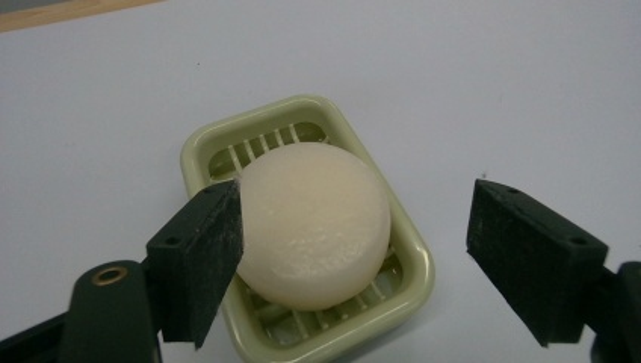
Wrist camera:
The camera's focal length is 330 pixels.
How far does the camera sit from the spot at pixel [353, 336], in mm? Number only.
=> 120
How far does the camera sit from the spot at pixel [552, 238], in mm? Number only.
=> 67
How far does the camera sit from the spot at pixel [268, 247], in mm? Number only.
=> 122
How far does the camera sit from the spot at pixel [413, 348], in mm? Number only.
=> 146
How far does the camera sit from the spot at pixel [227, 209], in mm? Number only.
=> 83
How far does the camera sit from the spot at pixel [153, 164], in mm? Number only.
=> 195
